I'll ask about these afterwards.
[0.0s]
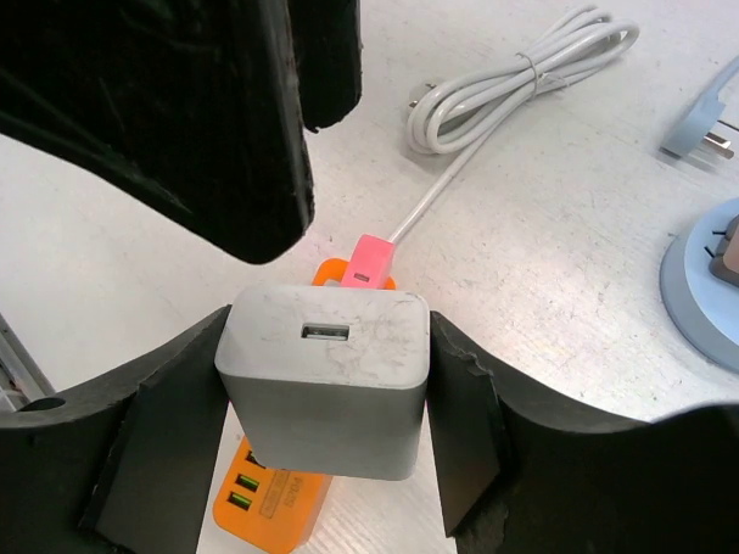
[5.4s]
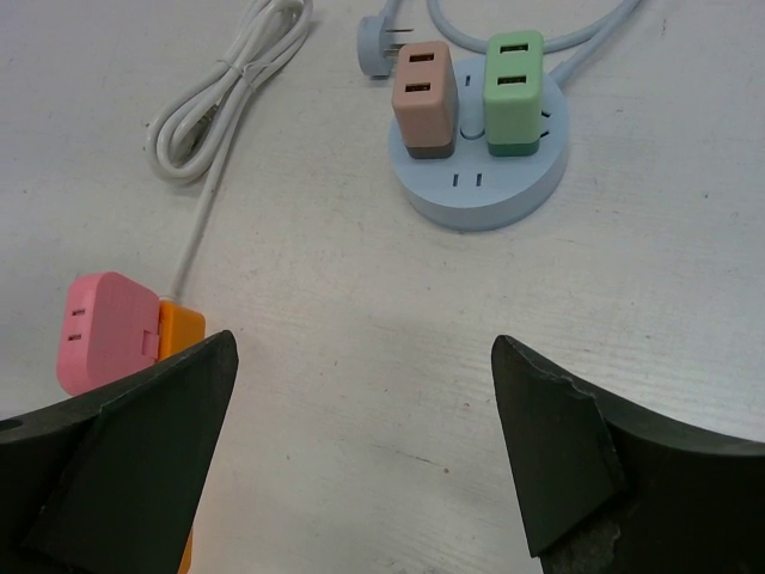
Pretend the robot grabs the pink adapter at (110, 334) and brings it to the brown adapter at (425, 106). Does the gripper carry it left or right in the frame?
right
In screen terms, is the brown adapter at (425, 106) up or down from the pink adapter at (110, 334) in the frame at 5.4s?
up
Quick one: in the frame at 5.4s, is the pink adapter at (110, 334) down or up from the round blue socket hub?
down
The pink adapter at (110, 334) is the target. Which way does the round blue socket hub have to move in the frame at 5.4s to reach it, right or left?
left
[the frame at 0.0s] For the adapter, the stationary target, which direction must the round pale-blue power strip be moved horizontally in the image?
left
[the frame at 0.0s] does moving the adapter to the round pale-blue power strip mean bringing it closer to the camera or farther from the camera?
farther
